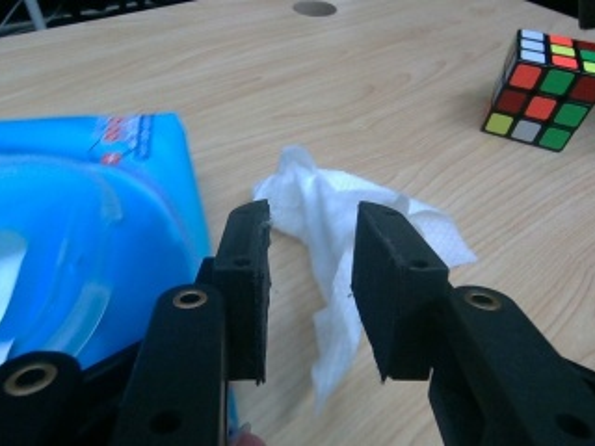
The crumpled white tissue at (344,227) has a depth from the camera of 7 in.
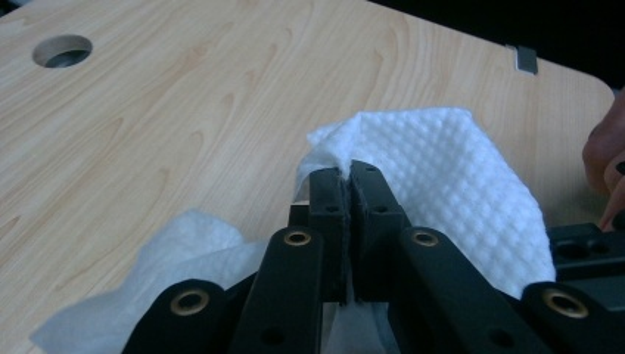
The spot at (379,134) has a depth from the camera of 5 in.
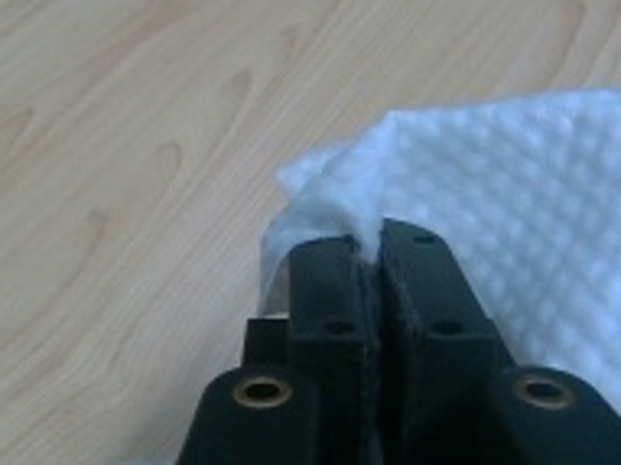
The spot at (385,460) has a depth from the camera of 3 in.
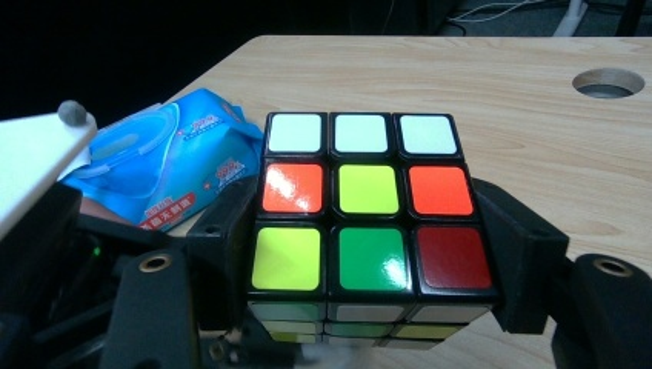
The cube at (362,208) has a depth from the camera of 4 in.
